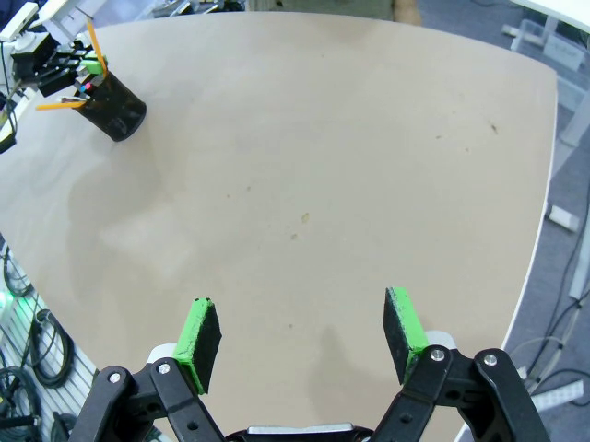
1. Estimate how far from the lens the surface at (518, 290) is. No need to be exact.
0.25 m.
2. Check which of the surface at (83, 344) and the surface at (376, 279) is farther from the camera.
The surface at (83, 344).
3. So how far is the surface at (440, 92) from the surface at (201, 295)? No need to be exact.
0.35 m.
